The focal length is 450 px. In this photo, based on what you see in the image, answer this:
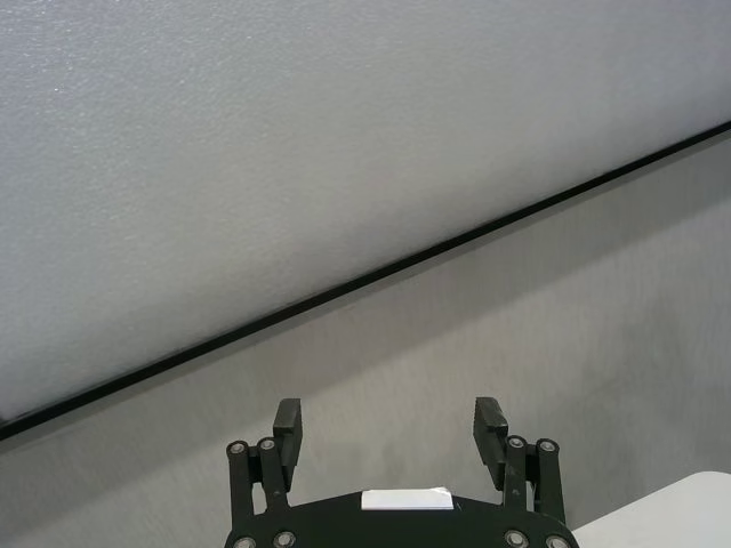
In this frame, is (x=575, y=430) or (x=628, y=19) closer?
(x=628, y=19)

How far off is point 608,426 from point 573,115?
1.606 feet

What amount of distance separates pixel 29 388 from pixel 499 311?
20.00 inches

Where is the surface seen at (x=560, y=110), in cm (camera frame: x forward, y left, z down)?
(46.6, -20.9, -17.7)

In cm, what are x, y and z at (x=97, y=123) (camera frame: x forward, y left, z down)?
(34.8, 20.6, -12.1)

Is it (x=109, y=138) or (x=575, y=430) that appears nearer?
(x=109, y=138)

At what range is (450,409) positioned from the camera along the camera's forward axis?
0.615 metres

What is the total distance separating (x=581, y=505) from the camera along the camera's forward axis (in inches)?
30.03

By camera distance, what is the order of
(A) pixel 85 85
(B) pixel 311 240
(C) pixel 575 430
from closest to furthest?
(A) pixel 85 85 < (B) pixel 311 240 < (C) pixel 575 430

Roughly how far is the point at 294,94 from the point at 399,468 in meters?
0.511

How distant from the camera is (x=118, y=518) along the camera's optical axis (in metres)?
0.507

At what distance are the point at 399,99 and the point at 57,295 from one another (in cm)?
35.5

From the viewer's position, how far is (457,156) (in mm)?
465

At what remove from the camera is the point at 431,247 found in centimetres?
49.8

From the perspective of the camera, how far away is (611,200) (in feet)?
1.777

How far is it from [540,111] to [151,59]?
370mm

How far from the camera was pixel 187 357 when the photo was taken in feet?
1.450

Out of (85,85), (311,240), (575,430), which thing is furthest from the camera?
(575,430)

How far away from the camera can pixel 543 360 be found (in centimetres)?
62.3

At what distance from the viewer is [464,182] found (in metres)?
0.476

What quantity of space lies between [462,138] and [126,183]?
0.318 meters

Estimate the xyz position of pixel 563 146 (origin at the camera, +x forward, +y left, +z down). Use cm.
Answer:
(48.2, -22.0, -14.3)
